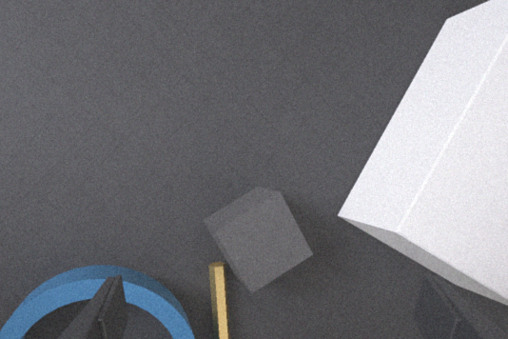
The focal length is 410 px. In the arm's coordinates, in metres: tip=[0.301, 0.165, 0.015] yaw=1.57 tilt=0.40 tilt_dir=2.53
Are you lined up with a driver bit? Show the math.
Driver bit: at (220, 310)
Where the gripper would land: (213, 238)
Offset right in the image ≈ 0.001 m
Offset up in the image ≈ -0.036 m
Image right, in the arm's axes = (cos(yaw), sin(yaw)) = (cos(1.57), sin(1.57)) = (0.001, 1.000)
Image up, in the arm's axes = (-sin(yaw), cos(yaw)) = (-1.000, 0.001)
Move = offset right · image right + offset up · image up = 0.001 · (0.001, 1.000) + (-0.036) · (-1.000, 0.001) = (0.036, 0.001) m
New position = tip + move = (0.301, 0.165) + (0.036, 0.001) = (0.337, 0.166) m
Distance to move = √(0.036² + 0.001²) = 0.036 m
Lined up (within 0.02 m)? 0.036 ≥ 0.02, so no
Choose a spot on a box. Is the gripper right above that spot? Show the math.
Box: at (459, 158)
Where the gripper would land: (213, 238)
Offset right in the image ≈ 0.096 m
Offset up in the image ≈ 0.039 m
Image right, in the arm's axes = (cos(yaw), sin(yaw)) = (cos(1.57), sin(1.57)) = (0.001, 1.000)
Image up, in the arm's axes = (-sin(yaw), cos(yaw)) = (-1.000, 0.001)
Move = offset right · image right + offset up · image up = 0.096 · (0.001, 1.000) + 0.039 · (-1.000, 0.001) = (-0.039, 0.096) m
New position = tip + move = (0.301, 0.165) + (-0.039, 0.096) = (0.262, 0.261) m
Distance to move = √((-0.039)² + 0.096²) = 0.104 m
Lined up (within 0.02 m)? 0.104 ≥ 0.02, so no
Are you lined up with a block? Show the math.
Block: at (258, 237)
Where the gripper would land: (213, 238)
Offset right in the image ≈ 0.014 m
Offset up in the image ≈ 0.006 m
Image right, in the arm's axes = (cos(yaw), sin(yaw)) = (cos(1.57), sin(1.57)) = (0.001, 1.000)
Image up, in the arm's axes = (-sin(yaw), cos(yaw)) = (-1.000, 0.001)
Move = offset right · image right + offset up · image up = 0.014 · (0.001, 1.000) + 0.006 · (-1.000, 0.001) = (-0.006, 0.014) m
New position = tip + move = (0.301, 0.165) + (-0.006, 0.014) = (0.295, 0.179) m
Distance to move = √((-0.006)² + 0.014²) = 0.015 m
Lined up (within 0.02 m)? 0.015 < 0.02, so yes
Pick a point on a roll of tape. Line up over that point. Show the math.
Roll of tape: at (139, 291)
Where the gripper would land: (213, 238)
Offset right in the image ≈ -0.039 m
Offset up in the image ≈ -0.017 m
Image right, in the arm's axes = (cos(yaw), sin(yaw)) = (cos(1.57), sin(1.57)) = (0.001, 1.000)
Image up, in the arm's axes = (-sin(yaw), cos(yaw)) = (-1.000, 0.001)
Move = offset right · image right + offset up · image up = -0.039 · (0.001, 1.000) + (-0.017) · (-1.000, 0.001) = (0.017, -0.039) m
New position = tip + move = (0.301, 0.165) + (0.017, -0.039) = (0.318, 0.126) m
Distance to move = √(0.017² + (-0.039)²) = 0.043 m
Lined up before the move (within 0.02 m)? 0.043 ≥ 0.02, so no
